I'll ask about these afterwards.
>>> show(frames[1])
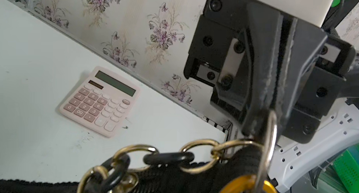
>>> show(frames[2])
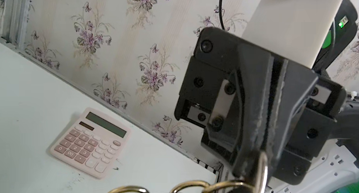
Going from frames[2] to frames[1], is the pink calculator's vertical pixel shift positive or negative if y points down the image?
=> negative
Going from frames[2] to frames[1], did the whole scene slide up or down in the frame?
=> up
